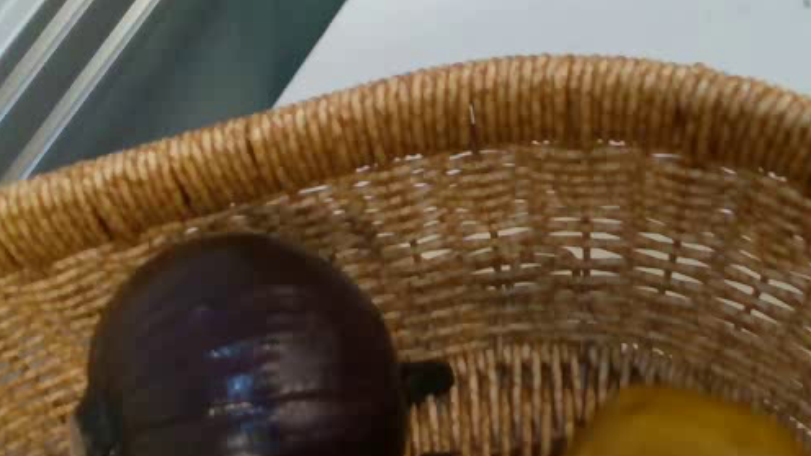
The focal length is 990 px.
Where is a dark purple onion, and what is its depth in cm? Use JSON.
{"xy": [239, 415], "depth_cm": 19.8}
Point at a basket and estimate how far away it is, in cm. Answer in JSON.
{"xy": [574, 228], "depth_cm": 25.3}
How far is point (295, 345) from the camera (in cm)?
20.3
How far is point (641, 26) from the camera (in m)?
0.321
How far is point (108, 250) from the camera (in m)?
0.248
